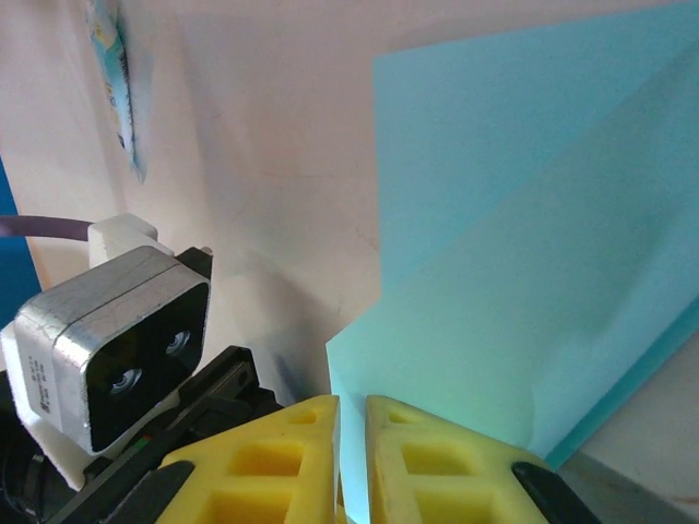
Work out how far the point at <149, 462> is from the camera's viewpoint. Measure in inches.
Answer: 5.2 inches.
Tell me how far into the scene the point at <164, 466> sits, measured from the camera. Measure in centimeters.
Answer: 6.3 centimeters.
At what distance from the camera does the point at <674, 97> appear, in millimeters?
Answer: 54 millimeters.
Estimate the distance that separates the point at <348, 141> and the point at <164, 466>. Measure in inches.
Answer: 3.4 inches.
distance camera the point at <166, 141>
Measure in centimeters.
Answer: 30.0 centimeters.
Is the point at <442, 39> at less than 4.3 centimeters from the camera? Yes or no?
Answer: No.
